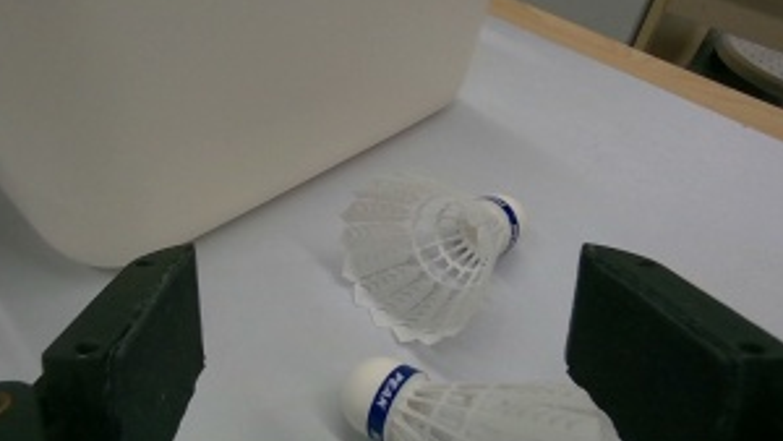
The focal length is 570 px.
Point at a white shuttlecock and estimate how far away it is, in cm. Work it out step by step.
Location: (416, 249)
Edges: (405, 341), (440, 186)
Apparent span = √((440 - 405)² + (341 - 186)²) = 159 px
Real span ≈ 6.3 cm
Distance from the camera = focal length · real span / apparent span = 570 · 6.3 / 159 = 22.6 cm
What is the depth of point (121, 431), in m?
0.069
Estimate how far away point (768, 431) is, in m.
0.068
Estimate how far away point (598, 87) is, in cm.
36.7
